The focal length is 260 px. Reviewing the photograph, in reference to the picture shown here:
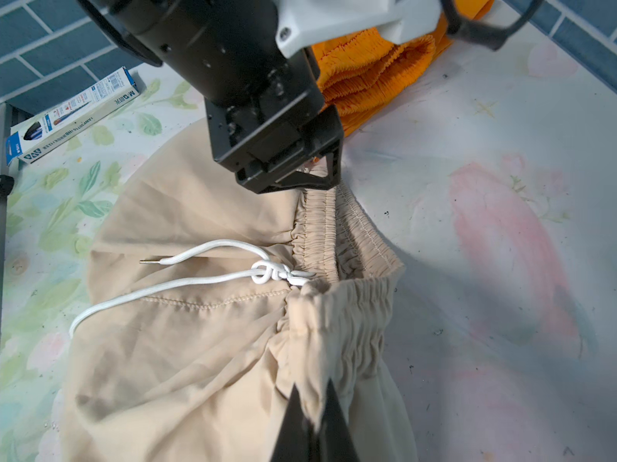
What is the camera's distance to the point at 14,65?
0.400m

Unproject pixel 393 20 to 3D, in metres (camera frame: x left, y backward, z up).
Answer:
(-0.038, -0.120, 0.089)

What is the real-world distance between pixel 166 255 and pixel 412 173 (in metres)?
0.260

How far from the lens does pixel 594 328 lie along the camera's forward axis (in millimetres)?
207

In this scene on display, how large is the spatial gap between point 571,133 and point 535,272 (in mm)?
153

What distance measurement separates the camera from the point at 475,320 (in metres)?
0.222

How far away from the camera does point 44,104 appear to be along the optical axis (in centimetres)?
44.9

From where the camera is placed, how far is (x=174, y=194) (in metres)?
0.248

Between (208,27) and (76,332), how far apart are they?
0.933ft

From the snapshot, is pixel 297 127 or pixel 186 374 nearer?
pixel 297 127

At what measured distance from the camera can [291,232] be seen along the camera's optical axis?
0.246 m

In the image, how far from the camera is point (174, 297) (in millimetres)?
235

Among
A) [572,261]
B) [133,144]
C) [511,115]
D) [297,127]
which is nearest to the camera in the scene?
[297,127]

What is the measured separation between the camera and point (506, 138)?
278 millimetres

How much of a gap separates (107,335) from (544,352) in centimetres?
36.8

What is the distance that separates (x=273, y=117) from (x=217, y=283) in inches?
6.49

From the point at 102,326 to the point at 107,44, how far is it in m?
0.425

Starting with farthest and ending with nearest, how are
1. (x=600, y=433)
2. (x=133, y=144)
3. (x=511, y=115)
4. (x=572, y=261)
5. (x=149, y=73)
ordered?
(x=149, y=73) → (x=133, y=144) → (x=511, y=115) → (x=572, y=261) → (x=600, y=433)

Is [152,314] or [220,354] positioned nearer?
[220,354]

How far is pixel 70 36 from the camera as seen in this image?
1.308 ft

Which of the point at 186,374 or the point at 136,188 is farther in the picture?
the point at 136,188

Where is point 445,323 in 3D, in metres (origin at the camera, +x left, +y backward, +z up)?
(-0.118, -0.224, -0.076)

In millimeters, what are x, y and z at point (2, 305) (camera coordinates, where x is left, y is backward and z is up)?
(351, -297, -80)
